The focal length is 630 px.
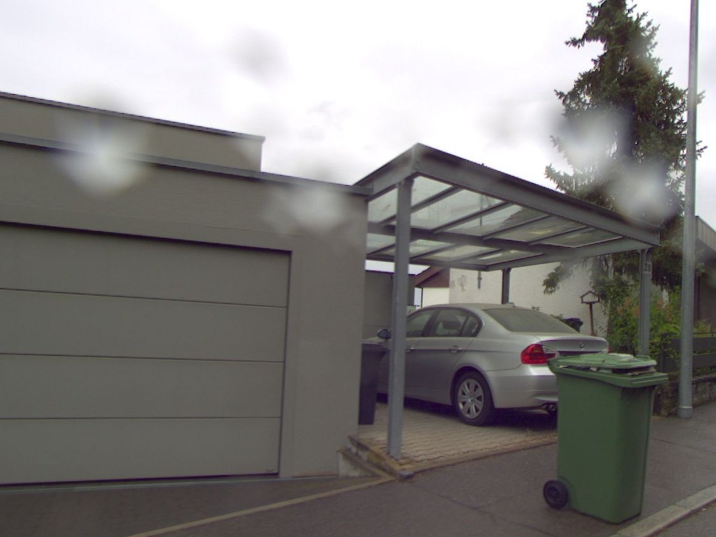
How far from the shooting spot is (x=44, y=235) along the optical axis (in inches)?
220

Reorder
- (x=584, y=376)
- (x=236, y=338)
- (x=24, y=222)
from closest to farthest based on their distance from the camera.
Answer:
(x=584, y=376) → (x=24, y=222) → (x=236, y=338)

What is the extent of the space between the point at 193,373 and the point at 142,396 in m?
0.47

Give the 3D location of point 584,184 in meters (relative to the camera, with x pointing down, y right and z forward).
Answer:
(-1.48, 4.12, 11.29)

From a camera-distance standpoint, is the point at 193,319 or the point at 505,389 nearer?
the point at 193,319

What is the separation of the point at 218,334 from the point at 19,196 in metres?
1.99

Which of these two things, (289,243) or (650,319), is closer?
(289,243)

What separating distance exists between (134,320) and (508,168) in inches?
147

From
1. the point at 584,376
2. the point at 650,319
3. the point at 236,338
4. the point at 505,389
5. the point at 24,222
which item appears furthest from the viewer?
the point at 650,319

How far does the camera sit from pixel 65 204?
5.61m

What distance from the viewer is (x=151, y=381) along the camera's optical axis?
227 inches

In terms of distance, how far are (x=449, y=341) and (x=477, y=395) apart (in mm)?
771

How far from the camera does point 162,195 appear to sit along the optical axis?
5.88m

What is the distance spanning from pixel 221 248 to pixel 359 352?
1692 mm

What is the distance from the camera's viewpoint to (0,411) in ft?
17.6

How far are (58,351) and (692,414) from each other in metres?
7.45

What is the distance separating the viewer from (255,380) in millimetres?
6084

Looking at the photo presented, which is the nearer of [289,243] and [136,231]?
[136,231]

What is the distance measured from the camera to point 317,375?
6.25m

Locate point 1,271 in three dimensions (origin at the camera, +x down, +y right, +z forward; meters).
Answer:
(0.03, -2.99, 5.45)

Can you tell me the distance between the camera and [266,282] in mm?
6236

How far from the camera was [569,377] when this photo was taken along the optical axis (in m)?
4.39

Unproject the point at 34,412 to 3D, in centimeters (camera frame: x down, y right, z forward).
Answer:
(118, -274, 543)
